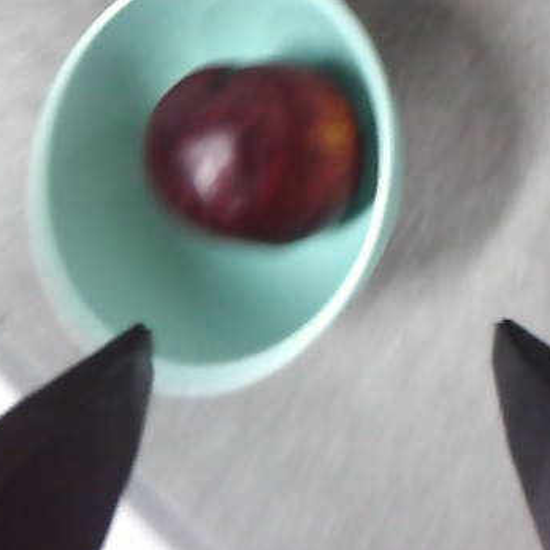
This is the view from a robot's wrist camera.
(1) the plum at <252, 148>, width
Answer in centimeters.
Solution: 6.3 centimeters
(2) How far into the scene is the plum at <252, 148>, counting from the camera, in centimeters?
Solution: 19.5 centimeters
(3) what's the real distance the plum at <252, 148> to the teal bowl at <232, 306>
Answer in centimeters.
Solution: 5.9 centimeters
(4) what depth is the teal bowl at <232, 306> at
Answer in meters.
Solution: 0.226 meters
